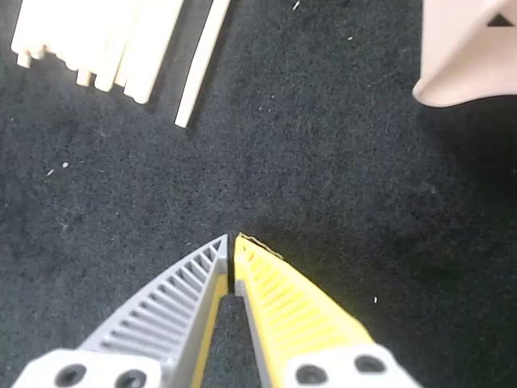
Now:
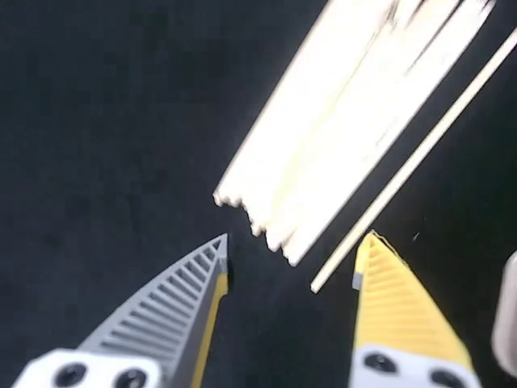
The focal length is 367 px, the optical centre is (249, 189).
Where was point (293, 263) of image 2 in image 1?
[143, 101]
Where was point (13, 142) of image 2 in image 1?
out of view
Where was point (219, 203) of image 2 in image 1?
[26, 62]
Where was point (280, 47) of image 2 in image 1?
out of view
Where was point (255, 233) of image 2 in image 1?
[84, 82]
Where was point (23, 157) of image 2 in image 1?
out of view
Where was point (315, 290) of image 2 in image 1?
[184, 125]
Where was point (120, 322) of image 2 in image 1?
on the gripper
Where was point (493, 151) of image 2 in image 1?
out of view
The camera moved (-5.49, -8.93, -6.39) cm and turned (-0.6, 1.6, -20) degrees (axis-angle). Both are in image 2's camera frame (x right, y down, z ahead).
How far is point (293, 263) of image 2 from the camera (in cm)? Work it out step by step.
Match in image 1: (143, 101)
Lens distortion: small
Without the rotation = (143, 101) rotated by (0.6, -1.6, 20) degrees = (169, 63)
Shift in y = 63 - 263 = -200 px
Pixels from centre = 63 - 189 = -126 px
Depth = (focal length * move down - pixels from centre * move ahead) / shift = (367 * (-8.93) - (-126) * (-6.39)) / (-200) = (-3277.31 - 805.14) / (-200) = -4082.45 / (-200) = 20.4 cm
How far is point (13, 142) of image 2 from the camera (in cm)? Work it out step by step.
Match in image 1: out of view, so can't triangulate
Depth ≈ 22.8 cm
